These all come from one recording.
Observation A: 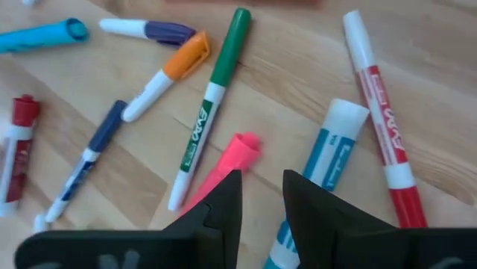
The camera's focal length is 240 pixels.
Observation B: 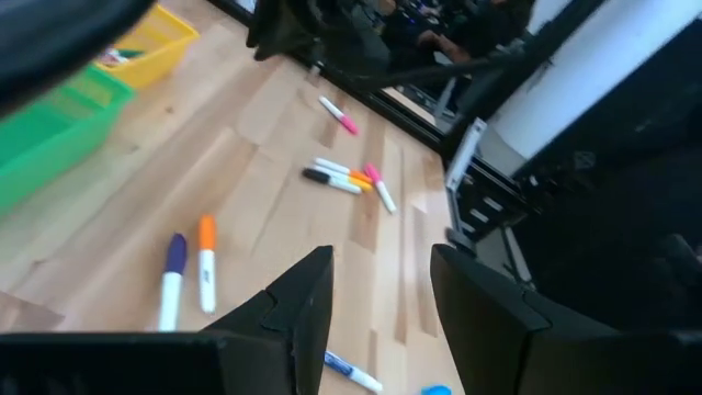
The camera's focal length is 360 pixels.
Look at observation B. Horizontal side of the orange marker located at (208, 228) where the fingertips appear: right
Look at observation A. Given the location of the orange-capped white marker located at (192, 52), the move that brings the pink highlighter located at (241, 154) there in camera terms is 3 cm left, 6 cm up and 2 cm forward.
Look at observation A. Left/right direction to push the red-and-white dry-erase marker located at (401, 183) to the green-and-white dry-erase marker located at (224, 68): left.
